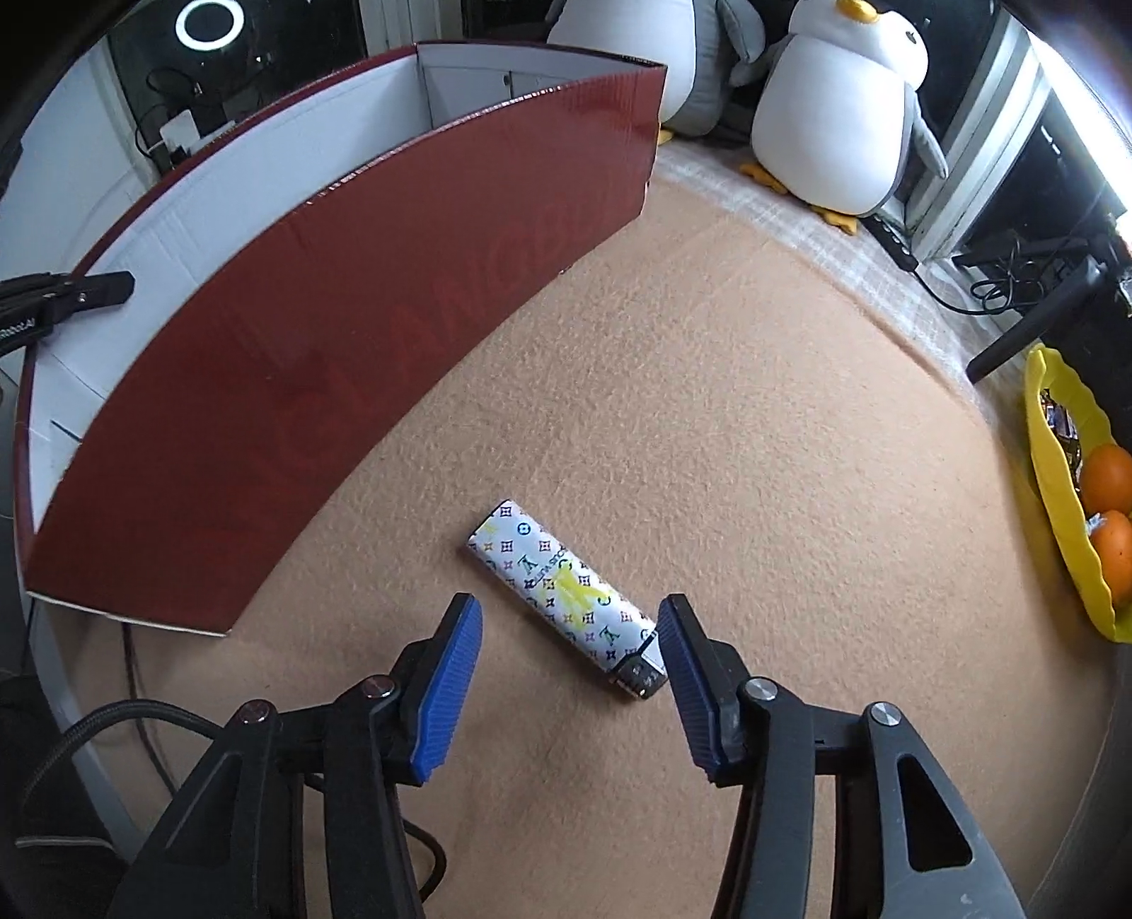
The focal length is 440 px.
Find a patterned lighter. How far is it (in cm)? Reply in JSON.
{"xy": [513, 543], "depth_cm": 14.3}
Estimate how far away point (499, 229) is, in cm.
14.0
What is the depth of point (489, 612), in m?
0.14
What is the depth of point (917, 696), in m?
0.13
